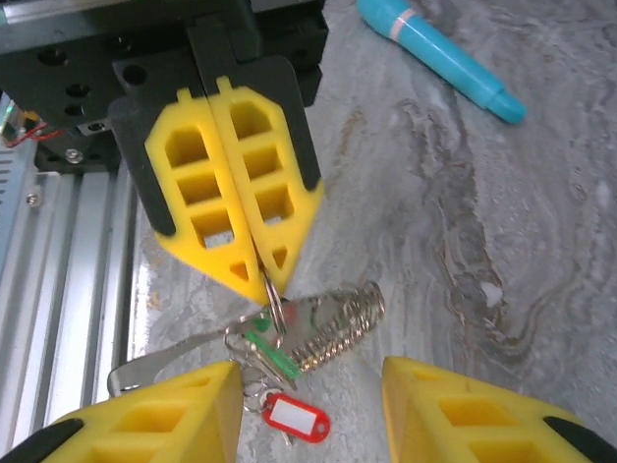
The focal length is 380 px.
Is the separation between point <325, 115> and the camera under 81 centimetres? Yes.
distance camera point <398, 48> 46.0 centimetres.
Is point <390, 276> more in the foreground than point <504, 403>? No.
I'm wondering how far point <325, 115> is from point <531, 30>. 32.6 centimetres.
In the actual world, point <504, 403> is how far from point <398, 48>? 47.2 centimetres.
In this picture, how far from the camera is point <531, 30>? 50.0 centimetres.
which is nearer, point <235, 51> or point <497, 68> Point <235, 51>.
